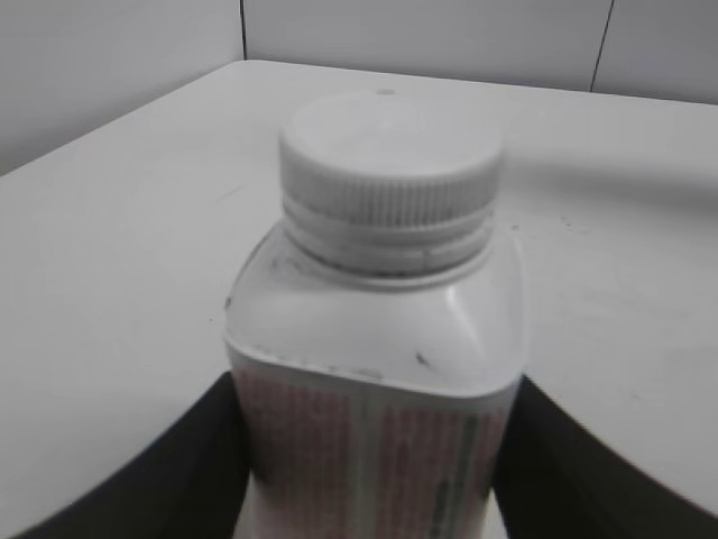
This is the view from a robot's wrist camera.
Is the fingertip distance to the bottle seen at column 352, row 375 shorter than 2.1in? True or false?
True
